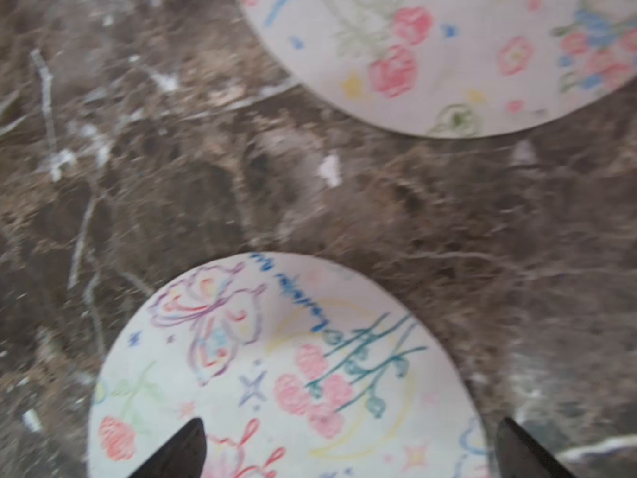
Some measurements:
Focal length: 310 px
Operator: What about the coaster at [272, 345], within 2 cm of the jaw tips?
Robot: no
